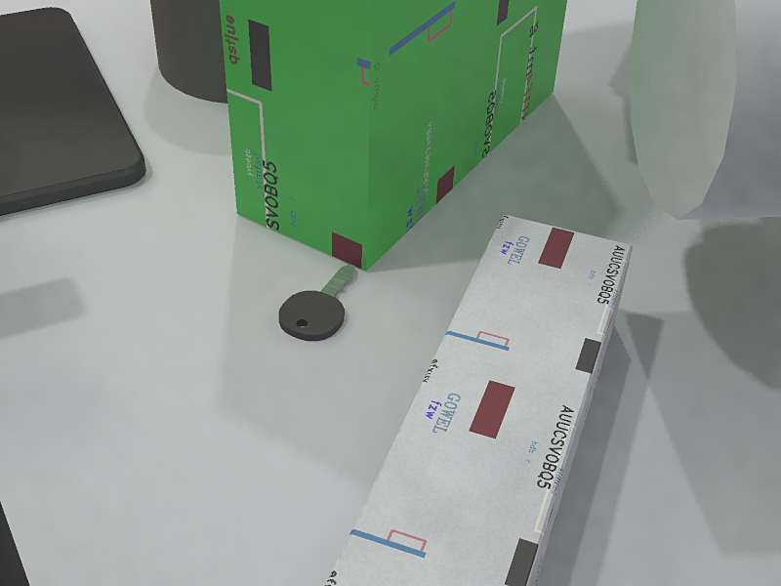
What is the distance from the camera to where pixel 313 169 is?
364 mm

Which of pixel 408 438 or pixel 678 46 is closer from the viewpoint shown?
pixel 408 438

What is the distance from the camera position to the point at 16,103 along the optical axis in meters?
0.443

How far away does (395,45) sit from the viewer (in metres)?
0.333

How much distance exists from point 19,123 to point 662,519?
0.980 feet

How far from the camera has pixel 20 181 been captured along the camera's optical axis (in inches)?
15.80

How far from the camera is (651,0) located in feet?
1.051

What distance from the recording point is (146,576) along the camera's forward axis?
0.282 meters

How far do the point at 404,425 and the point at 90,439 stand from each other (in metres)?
0.103

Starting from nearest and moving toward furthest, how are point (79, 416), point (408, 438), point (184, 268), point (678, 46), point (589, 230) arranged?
point (408, 438) < point (678, 46) < point (79, 416) < point (184, 268) < point (589, 230)

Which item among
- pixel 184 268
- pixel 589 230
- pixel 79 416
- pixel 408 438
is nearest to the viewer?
pixel 408 438

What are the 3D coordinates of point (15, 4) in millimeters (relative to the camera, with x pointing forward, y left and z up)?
(528, 190, 146)

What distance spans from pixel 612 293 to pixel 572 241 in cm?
2.7

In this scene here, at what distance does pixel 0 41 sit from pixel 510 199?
0.821 feet

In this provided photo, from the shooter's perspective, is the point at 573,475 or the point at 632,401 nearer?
the point at 573,475

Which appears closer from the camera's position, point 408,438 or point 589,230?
point 408,438

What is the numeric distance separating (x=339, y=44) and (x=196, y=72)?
0.490 feet

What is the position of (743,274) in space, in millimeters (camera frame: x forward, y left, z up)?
(386, -131, 7)

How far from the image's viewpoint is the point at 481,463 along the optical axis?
269 millimetres

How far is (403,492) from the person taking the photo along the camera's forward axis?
0.261 metres

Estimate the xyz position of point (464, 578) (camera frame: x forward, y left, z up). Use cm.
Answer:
(24.3, -1.7, -6.7)

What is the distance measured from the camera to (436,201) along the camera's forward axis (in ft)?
1.347

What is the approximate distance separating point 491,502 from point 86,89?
0.939ft
